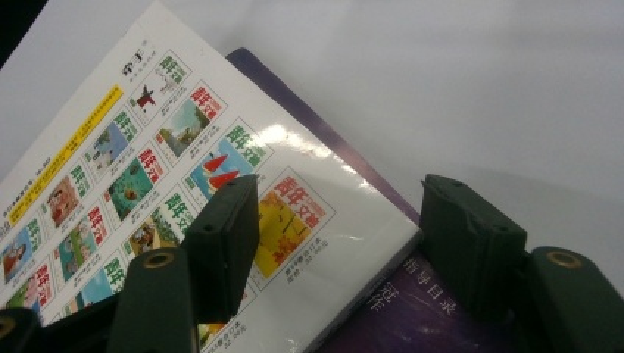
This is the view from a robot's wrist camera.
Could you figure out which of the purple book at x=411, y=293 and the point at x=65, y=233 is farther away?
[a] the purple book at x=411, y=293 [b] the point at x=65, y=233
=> [b]
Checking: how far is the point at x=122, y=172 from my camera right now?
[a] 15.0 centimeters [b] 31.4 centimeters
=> [a]
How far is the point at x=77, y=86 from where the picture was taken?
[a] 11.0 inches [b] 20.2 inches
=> [a]
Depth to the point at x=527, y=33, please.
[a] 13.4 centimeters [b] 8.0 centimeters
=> [a]
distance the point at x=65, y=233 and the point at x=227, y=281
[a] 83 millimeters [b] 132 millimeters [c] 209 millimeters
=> [b]
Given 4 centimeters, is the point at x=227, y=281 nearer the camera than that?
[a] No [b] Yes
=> [a]
